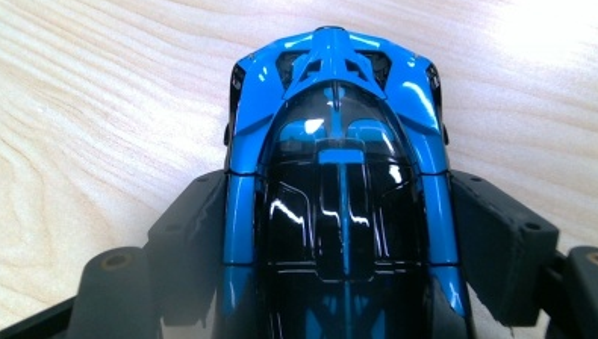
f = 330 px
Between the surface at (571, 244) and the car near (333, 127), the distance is 8.8 cm.
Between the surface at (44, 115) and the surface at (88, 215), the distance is 5.3 cm.
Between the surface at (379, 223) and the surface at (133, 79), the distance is 12.2 cm.
